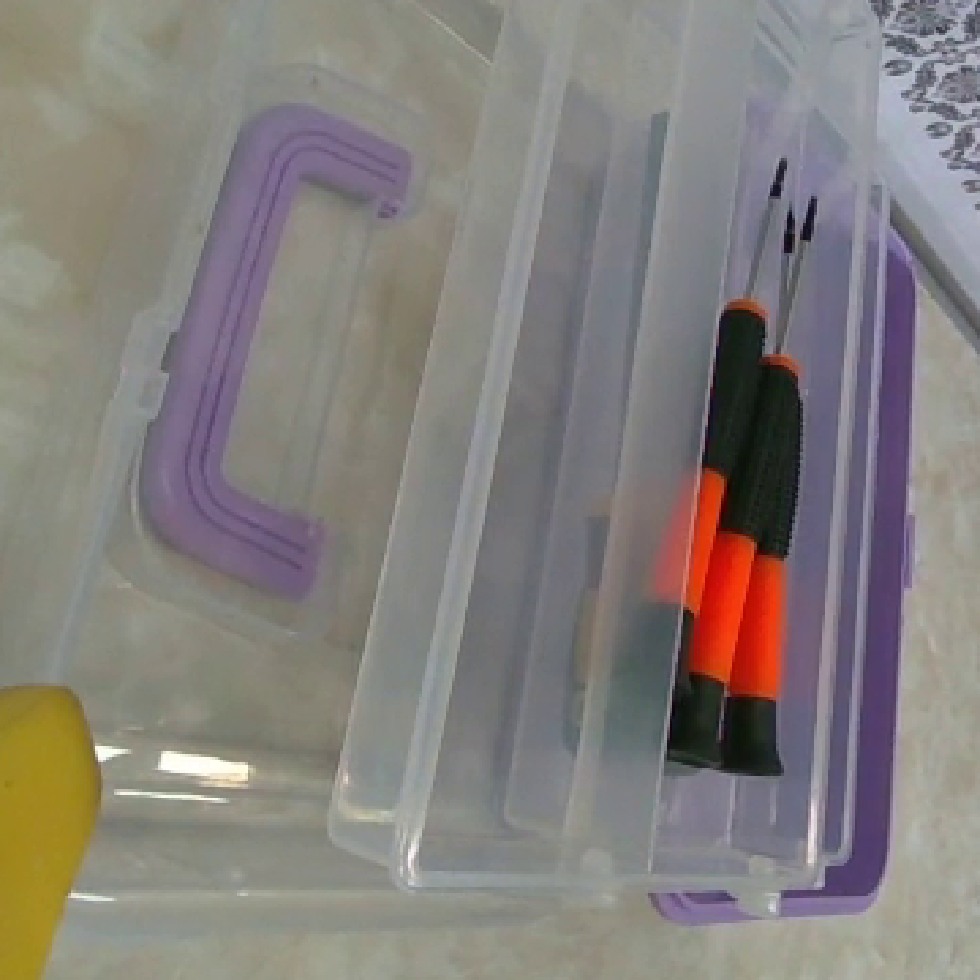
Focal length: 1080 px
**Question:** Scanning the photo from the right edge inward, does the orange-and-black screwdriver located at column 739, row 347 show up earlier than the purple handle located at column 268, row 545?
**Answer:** yes

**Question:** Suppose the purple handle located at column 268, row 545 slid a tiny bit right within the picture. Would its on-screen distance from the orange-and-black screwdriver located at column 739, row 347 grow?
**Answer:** no

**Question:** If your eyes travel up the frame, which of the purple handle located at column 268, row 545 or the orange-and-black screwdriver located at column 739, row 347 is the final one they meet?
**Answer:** the orange-and-black screwdriver

